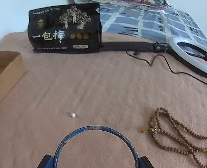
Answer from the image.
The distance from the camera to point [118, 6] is 984 mm.
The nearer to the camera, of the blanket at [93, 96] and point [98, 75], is the blanket at [93, 96].
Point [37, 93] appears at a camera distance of 315 mm.
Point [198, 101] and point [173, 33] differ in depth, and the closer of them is point [198, 101].
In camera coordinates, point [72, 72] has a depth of 367 mm.
